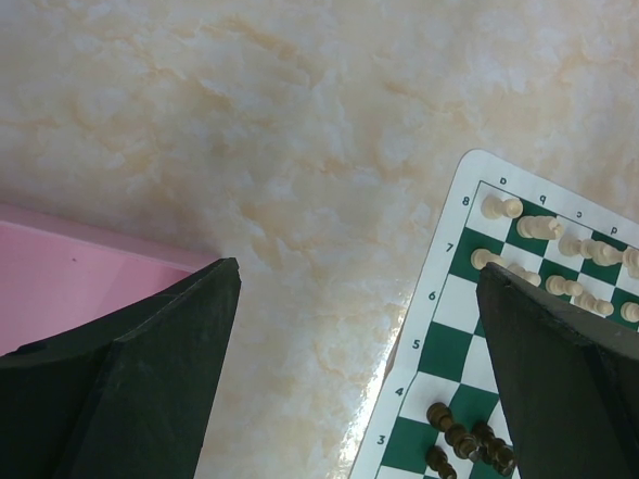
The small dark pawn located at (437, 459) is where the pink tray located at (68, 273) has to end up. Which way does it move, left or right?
Right.
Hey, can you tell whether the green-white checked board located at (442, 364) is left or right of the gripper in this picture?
Right.
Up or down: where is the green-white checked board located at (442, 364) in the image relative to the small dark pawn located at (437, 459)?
Up.
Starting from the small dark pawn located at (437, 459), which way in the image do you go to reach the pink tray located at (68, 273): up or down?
Up.
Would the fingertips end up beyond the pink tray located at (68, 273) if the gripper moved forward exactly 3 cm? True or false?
False.
